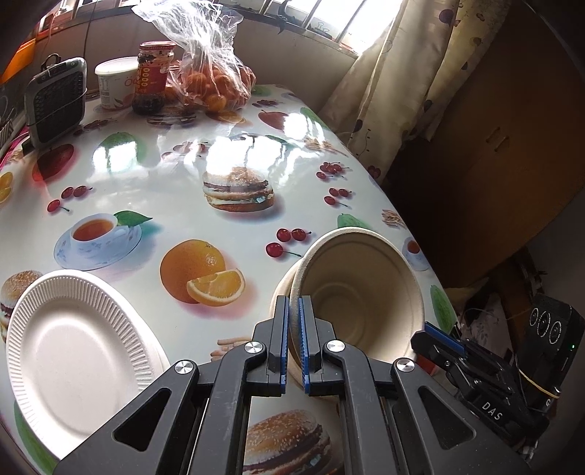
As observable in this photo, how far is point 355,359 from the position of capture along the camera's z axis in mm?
73

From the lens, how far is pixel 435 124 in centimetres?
74.8

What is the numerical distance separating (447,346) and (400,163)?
1016mm

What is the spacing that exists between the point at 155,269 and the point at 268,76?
25.82 inches

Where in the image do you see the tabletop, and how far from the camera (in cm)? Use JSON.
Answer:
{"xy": [153, 160], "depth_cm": 24.4}

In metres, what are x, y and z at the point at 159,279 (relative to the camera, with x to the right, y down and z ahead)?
(-0.120, 0.031, 0.179)

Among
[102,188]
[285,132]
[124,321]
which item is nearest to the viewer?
[124,321]

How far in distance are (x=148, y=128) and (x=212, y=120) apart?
0.394ft

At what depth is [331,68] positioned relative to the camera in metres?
0.589

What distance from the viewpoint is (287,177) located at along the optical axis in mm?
330

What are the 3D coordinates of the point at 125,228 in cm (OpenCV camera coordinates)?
(-17.1, -1.8, 18.6)

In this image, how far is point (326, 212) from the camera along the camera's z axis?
32.1 centimetres

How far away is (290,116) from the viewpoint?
454mm

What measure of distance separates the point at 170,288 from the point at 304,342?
0.146 m

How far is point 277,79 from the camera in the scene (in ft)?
1.864

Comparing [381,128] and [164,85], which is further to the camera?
[381,128]

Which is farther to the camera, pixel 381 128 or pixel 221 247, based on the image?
pixel 381 128

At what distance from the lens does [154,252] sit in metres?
0.189
